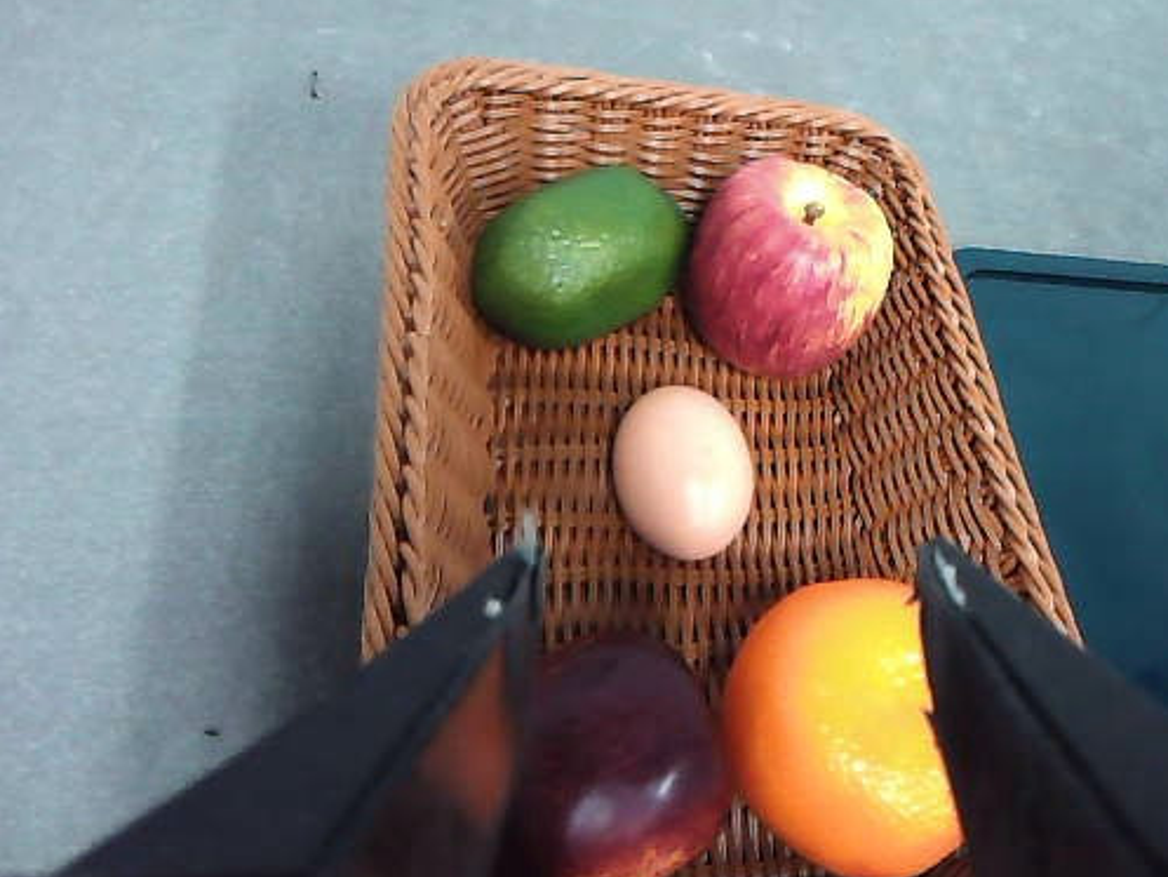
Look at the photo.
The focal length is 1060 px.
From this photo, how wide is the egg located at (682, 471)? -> 4.4 centimeters
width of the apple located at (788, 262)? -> 6.9 centimeters
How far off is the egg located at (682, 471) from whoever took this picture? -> 32.7 centimeters
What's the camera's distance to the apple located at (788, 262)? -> 35.1 centimeters
